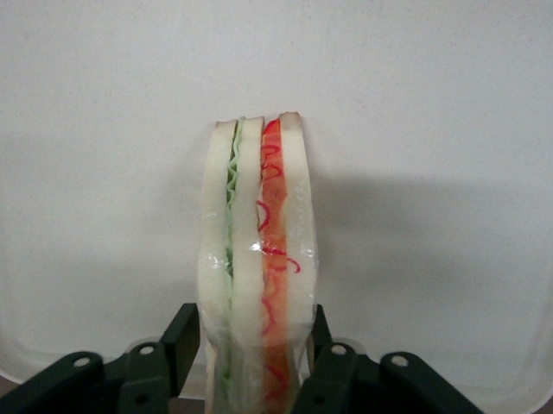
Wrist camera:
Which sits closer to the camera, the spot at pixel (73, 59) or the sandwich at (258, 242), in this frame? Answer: The sandwich at (258, 242).
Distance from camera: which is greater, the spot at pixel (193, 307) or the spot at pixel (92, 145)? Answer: The spot at pixel (92, 145).
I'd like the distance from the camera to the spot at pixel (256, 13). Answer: About 6.7 inches.
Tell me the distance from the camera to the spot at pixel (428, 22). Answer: About 6.7 inches.
